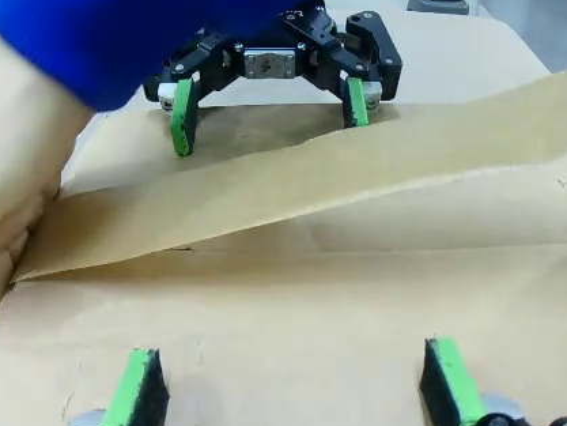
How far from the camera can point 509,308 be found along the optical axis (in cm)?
16.5

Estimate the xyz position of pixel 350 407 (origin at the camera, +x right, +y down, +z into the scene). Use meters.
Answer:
(0.020, 0.058, 0.140)

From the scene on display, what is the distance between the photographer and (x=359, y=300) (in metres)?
0.172

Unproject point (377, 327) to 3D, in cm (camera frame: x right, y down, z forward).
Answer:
(3.2, 3.9, 16.3)

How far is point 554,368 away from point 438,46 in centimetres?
54.5

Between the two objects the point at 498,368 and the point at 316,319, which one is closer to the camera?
the point at 498,368

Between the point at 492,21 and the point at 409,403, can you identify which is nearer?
the point at 409,403

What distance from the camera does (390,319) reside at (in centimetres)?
16.5

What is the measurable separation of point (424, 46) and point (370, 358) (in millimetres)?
546

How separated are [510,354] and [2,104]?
0.734ft

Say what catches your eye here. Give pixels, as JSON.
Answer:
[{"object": "strip", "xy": [380, 169]}]

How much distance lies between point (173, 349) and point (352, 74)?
9.55 inches

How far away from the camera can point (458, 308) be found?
6.54 inches

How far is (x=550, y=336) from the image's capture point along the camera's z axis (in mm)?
154

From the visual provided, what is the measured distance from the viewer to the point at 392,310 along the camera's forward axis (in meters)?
0.167

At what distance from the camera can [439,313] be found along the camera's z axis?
165 mm

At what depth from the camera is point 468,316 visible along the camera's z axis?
0.536 feet

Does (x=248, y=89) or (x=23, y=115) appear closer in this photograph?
(x=23, y=115)
